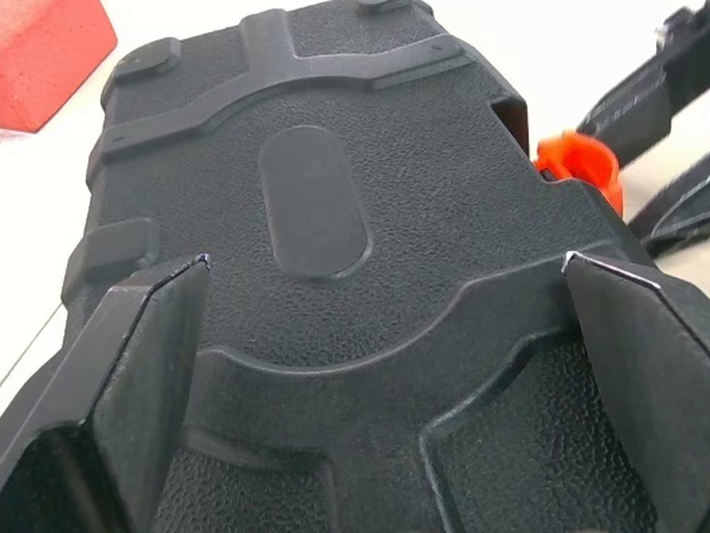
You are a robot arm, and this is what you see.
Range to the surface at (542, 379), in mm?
Roughly 93 mm
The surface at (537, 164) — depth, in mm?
Roughly 143 mm
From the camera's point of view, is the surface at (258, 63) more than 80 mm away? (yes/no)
Yes
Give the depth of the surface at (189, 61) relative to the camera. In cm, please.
Roughly 17.0 cm
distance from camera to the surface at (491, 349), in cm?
Roughly 9.4 cm
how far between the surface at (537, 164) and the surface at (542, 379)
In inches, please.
Roughly 2.8 in
